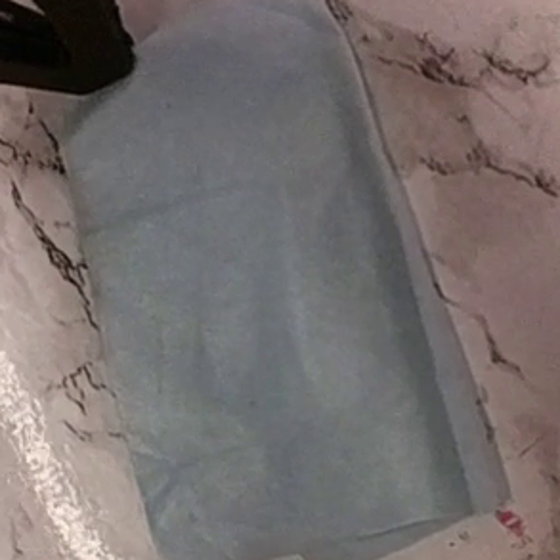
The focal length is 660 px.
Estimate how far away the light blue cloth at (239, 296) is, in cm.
15.4
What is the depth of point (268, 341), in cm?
14.8
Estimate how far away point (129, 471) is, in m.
0.146
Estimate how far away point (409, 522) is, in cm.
14.5
